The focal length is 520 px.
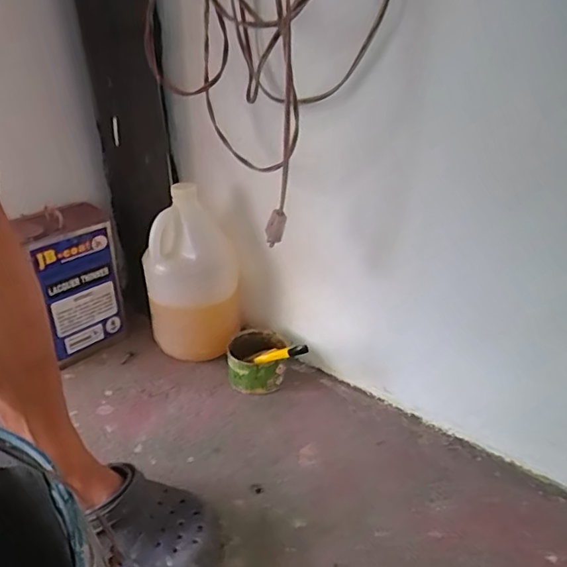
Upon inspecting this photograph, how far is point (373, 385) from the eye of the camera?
0.845 meters

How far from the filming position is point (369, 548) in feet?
2.014

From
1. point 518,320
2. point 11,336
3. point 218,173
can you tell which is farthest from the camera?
point 218,173

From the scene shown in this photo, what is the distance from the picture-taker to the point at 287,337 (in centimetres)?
91.2

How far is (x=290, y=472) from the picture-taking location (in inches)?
28.06

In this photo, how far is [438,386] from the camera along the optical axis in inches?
30.07

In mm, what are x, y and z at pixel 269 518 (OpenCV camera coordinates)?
(-18, 298, 655)

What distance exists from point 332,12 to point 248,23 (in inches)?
5.11

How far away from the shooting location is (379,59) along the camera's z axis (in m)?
0.670

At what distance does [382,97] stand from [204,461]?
0.548 m

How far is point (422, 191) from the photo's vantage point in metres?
0.610

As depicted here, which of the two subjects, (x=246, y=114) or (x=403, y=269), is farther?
(x=246, y=114)

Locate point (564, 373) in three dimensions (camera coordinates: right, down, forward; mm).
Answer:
(312, 100, 577)

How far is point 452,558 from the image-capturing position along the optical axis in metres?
0.609

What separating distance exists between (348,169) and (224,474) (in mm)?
466

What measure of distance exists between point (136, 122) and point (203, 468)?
58.8 cm

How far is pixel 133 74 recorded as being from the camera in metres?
0.881

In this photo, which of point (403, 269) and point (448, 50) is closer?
point (448, 50)

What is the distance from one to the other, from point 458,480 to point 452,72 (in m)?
0.528

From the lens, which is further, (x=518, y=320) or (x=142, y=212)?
(x=142, y=212)

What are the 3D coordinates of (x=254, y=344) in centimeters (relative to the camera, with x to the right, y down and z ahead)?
(-5.1, 10.7, 91.8)

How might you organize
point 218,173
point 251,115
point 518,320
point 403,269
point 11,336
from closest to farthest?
1. point 11,336
2. point 518,320
3. point 403,269
4. point 251,115
5. point 218,173

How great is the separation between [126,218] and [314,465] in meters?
0.574
